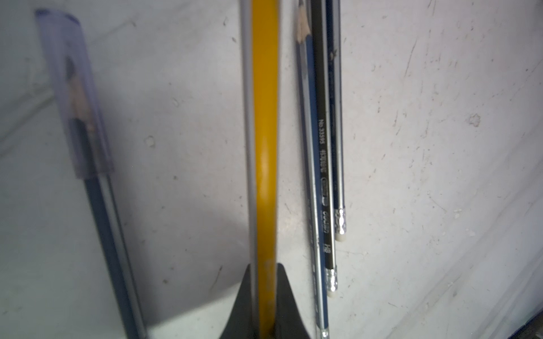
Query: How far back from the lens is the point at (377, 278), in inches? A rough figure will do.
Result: Somewhere near 5 in.
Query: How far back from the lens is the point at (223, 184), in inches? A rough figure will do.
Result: Somewhere near 3 in.
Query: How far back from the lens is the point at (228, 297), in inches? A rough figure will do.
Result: Somewhere near 4 in.
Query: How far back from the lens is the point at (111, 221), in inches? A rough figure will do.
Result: Somewhere near 3 in.
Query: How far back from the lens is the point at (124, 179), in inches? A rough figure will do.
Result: Somewhere near 3 in.
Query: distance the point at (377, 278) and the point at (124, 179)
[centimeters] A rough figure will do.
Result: Close to 17 cm.
